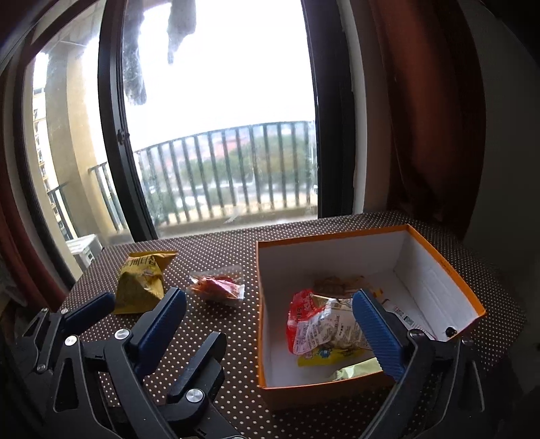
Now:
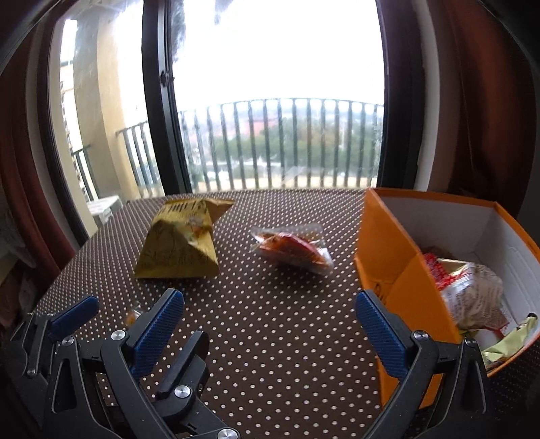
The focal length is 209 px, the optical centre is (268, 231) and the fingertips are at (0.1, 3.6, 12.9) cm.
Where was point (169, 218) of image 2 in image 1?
[131, 270]
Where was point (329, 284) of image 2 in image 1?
[241, 313]
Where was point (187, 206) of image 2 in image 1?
[142, 261]
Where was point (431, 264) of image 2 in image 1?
[308, 297]
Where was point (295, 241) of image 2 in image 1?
[213, 283]
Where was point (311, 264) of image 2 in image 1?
[226, 299]
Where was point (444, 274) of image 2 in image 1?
[314, 307]
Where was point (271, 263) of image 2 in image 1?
[202, 299]
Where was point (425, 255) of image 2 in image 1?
[302, 291]
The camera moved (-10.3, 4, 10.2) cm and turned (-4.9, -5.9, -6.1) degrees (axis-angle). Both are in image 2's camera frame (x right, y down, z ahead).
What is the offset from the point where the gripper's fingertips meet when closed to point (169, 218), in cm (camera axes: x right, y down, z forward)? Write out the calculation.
In image 1: (131, 270)
Lens distortion: too large to triangulate
Estimated depth ≈ 28.6 cm
Right of the camera ≈ -14.7 cm
Down from the camera ≈ -1.8 cm
Offset = (right, down, depth) − fingertips = (-14.7, -1.8, 28.6) − (0.1, 3.6, 12.9) = (-14.8, -5.4, 15.7) cm
If I closed now, would that point be between the fingertips? no
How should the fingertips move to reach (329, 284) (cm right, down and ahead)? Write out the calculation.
In image 1: (241, 313)
Lens distortion: too large to triangulate
Estimated depth ≈ 25.5 cm
Right of the camera ≈ 7.9 cm
Down from the camera ≈ 6.9 cm
Offset = (right, down, depth) − fingertips = (7.9, 6.9, 25.5) − (0.1, 3.6, 12.9) = (7.8, 3.3, 12.6) cm
If I closed now, would that point be between the fingertips? no
